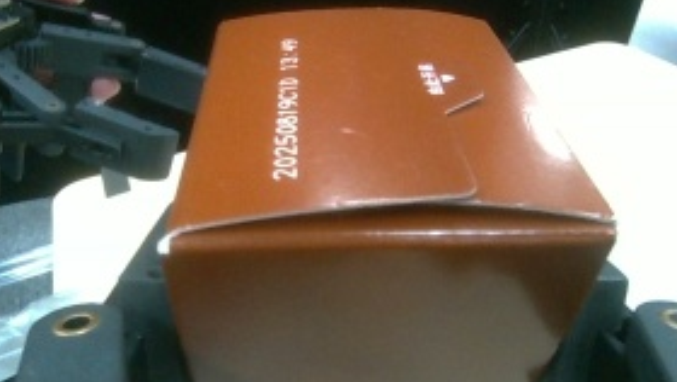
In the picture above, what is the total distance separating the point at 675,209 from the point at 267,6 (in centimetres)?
95.7

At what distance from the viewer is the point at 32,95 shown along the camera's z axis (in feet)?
0.637

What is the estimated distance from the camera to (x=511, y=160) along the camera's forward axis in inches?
2.64

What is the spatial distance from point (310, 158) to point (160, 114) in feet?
3.801

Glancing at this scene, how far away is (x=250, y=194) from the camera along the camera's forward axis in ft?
0.198

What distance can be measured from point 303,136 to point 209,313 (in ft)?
0.084

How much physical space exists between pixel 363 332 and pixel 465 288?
0.014m

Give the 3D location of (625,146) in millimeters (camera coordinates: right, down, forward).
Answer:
(232, -36, 443)

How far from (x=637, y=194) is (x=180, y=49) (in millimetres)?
966

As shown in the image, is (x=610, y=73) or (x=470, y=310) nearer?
(x=470, y=310)

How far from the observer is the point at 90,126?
0.197 metres

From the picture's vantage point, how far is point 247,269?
0.060m

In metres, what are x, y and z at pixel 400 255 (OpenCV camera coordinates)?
(0.007, 0.007, 0.060)

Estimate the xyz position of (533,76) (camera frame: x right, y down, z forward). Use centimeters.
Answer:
(19.5, -11.6, 54.4)

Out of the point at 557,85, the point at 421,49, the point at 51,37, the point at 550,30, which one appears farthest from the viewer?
the point at 550,30

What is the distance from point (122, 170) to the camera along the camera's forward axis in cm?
20.8

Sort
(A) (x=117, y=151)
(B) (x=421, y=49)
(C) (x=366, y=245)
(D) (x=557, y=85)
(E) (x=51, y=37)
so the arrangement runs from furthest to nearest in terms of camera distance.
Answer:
(D) (x=557, y=85)
(E) (x=51, y=37)
(A) (x=117, y=151)
(B) (x=421, y=49)
(C) (x=366, y=245)

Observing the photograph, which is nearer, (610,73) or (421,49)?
(421,49)

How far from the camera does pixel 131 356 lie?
6.8 cm

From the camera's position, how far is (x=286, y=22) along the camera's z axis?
0.101m

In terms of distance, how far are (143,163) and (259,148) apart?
15.5 cm

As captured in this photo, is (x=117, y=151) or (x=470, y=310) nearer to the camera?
(x=470, y=310)

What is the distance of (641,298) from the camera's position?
317 millimetres
